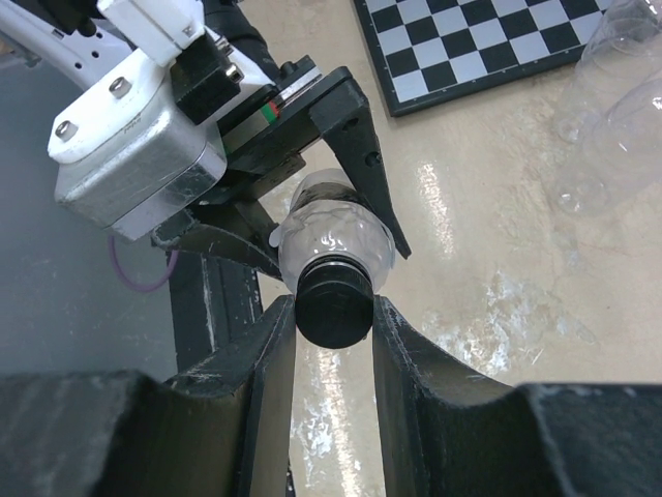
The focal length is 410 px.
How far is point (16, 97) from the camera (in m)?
0.622
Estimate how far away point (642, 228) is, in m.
0.421
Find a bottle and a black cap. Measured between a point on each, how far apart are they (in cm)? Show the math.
Bottle: at (336, 251), depth ≈ 17.0 cm
Black cap: at (334, 289), depth ≈ 14.1 cm
Offset in the image plane ≈ 1.4 cm
Depth offset = 17.0 - 14.1 = 2.9 cm
Total distance = √(offset in the image plane² + depth offset²) = √(1.4² + 2.9²) = 3.2 cm
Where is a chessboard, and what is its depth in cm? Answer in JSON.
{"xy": [438, 51], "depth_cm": 49.1}
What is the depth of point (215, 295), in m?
0.485
